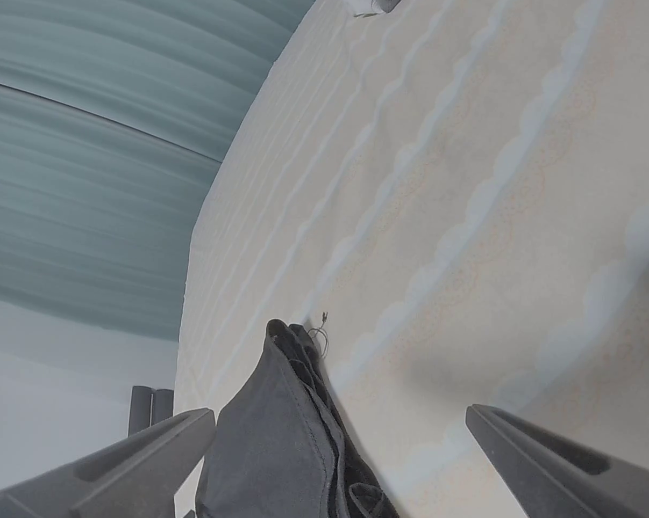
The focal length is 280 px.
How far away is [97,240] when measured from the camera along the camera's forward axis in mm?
1495

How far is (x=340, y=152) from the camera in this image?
27.6 cm

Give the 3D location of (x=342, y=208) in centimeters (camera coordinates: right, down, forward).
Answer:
(1.6, -4.5, 24.3)

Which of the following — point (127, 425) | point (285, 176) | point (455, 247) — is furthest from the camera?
point (127, 425)

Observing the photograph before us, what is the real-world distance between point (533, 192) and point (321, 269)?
170mm

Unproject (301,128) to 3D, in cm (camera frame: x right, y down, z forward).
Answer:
(-3.5, -19.7, 40.2)

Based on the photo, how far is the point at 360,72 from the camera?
298 mm

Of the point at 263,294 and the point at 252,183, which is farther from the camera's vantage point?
the point at 252,183

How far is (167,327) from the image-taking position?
6.969ft

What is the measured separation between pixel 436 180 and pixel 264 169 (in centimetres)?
39.9

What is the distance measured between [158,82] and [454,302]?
1608 mm

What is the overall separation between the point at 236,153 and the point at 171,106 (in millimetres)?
698

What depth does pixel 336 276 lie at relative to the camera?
22.1cm

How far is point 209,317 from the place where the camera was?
535 millimetres

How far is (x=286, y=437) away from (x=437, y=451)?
0.414 feet

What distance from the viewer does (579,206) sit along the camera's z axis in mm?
91

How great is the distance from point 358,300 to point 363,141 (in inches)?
5.81

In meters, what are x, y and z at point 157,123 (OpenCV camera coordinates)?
(-0.863, -0.708, 1.248)

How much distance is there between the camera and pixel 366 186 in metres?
0.222

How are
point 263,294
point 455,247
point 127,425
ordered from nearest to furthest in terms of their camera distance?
1. point 455,247
2. point 263,294
3. point 127,425

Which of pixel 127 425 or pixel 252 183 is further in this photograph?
pixel 127 425

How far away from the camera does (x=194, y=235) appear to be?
1285 millimetres

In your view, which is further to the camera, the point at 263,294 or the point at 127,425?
the point at 127,425
